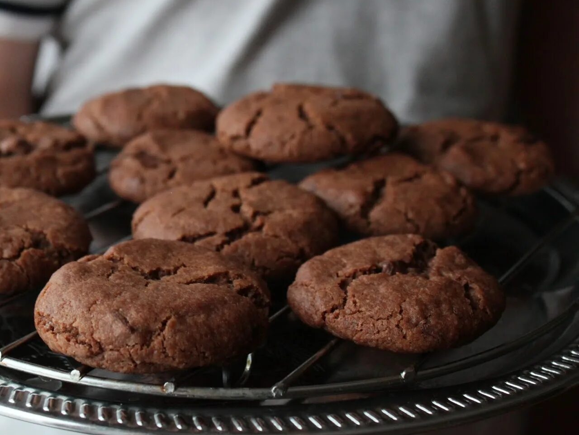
Which is at less depth: the cracked chocolate cookie @ (154, 309) or the point at (559, 253)? cracked chocolate cookie @ (154, 309)
What's the distance to the point at (9, 309) from the camera position? Measure in metres. Leave out the unit. 0.386
Tell me the distance from the viewpoint to the point at (470, 309). Measure in metres. Leave out the unit. 0.365
How far does the point at (343, 327) lie from the point of view of this shot? Measure in metres. Leave out the unit. 0.364
